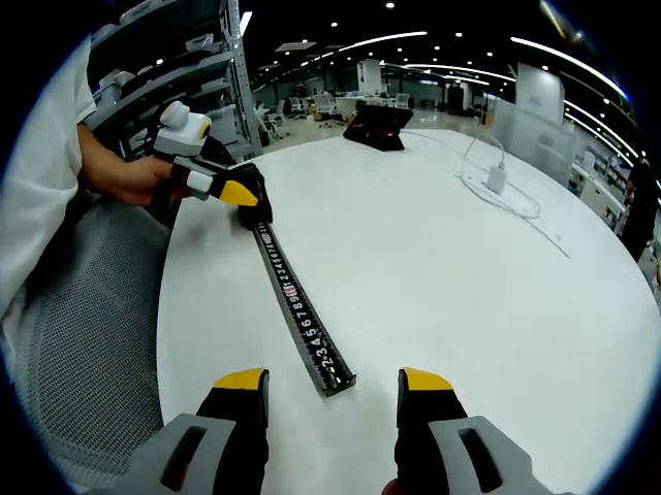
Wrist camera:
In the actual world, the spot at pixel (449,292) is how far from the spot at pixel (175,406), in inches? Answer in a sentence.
The estimated distance from the spot at pixel (175,406) to the spot at pixel (449,292) is 11.3 in.
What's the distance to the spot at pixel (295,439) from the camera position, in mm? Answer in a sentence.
From where the picture was taken, the spot at pixel (295,439) is about 118 mm away.
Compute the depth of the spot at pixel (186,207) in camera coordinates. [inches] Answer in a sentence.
Along the camera's viewing axis, the spot at pixel (186,207) is 15.7 in out.
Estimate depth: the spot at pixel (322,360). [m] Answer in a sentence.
The z-distance from the camera to the spot at pixel (322,360) is 0.146 m.
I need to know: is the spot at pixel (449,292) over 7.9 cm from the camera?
yes
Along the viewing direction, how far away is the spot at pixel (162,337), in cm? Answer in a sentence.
Seen from the camera, the spot at pixel (162,337) lies at a depth of 17.7 cm.
